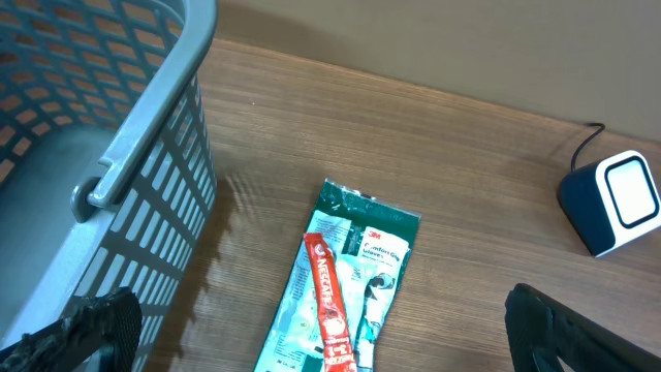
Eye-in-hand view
What's the image-vertical offset of the grey lattice basket near (108, 176) from the gripper's line in the wrist camera in cm? Tell me briefly. Target offset 1.0 centimetres up.
fingers to the green plastic packet near (368, 228) how far
Use cm. Tell me briefly. About 34.2 centimetres.
How far does the TCP still need to travel forward to reach the level of the grey lattice basket near (108, 176) in cm? Tell me briefly. Around 6.6 centimetres forward.
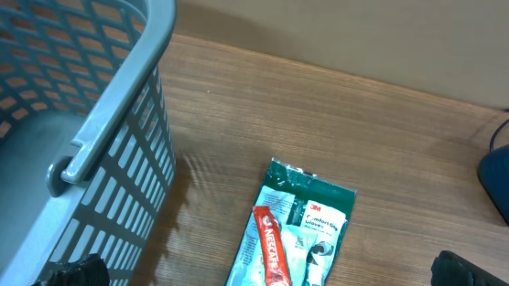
What's the image-vertical offset of the grey lattice basket near (80, 155) from the gripper's line in the wrist camera in cm? Tell me briefly. Target offset 1.0 centimetres up.
fingers to the green plastic packet near (309, 202) how far
Use cm. Tell me briefly. About 34.2 centimetres.
How far does the TCP still need to travel forward to reach the level of the grey lattice basket near (80, 155) in cm? Tell me briefly. Around 6.6 centimetres forward.
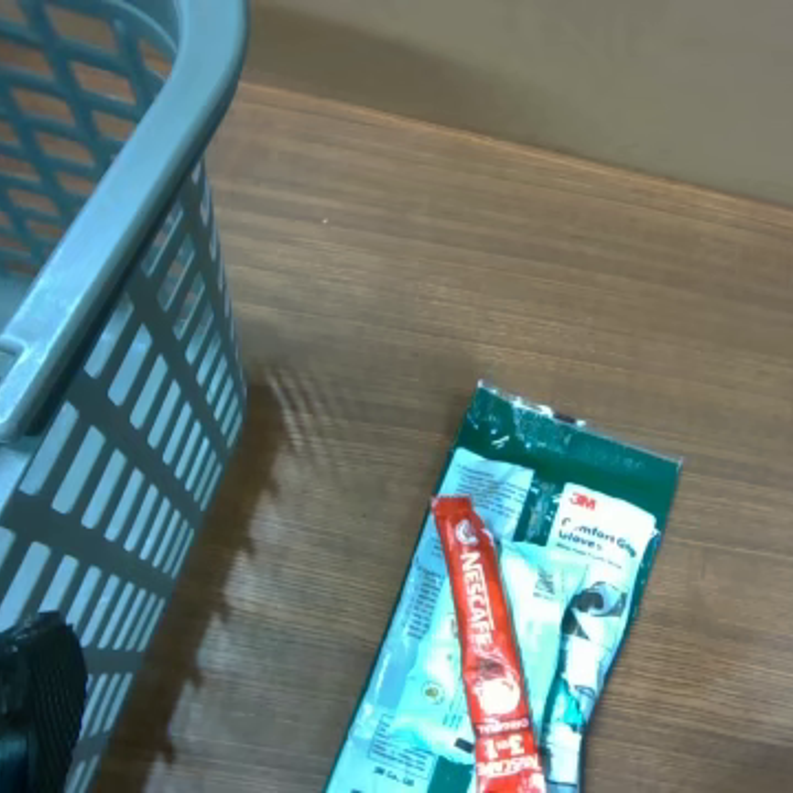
What's the image-vertical offset of the grey lattice basket near (16, 375) from the gripper's line in the wrist camera in cm? Tell me briefly. Target offset 1.1 centimetres up.
fingers to the green plastic packet near (569, 492) how far
Use cm. Tell me briefly. About 34.0 centimetres.
How far does the TCP still need to travel forward to reach the level of the grey lattice basket near (16, 375) in cm? Tell me briefly. Around 6.6 centimetres forward.
